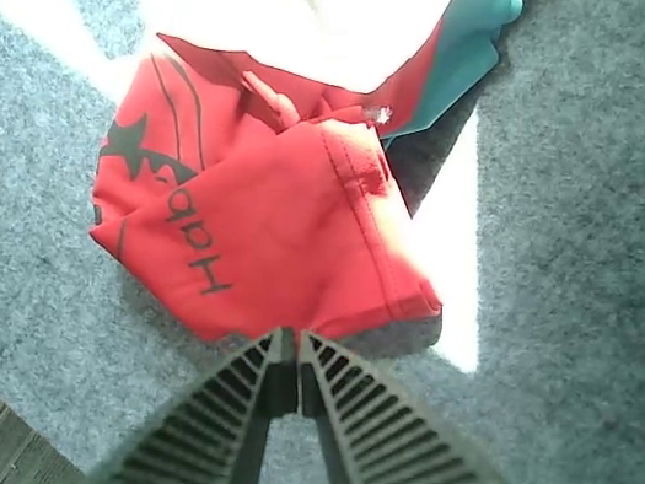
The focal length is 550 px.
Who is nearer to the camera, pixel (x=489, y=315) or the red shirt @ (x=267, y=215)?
The red shirt @ (x=267, y=215).
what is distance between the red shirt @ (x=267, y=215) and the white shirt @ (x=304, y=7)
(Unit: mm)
79 mm.
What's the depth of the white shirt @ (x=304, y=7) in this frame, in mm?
206 mm.
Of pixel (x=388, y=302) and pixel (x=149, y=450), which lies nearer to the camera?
Pixel (x=149, y=450).
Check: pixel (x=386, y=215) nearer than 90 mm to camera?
Nope.
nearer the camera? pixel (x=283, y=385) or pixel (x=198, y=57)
Pixel (x=283, y=385).
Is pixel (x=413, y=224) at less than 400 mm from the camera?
Yep.
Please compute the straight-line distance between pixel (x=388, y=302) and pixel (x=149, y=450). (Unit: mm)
162 mm.
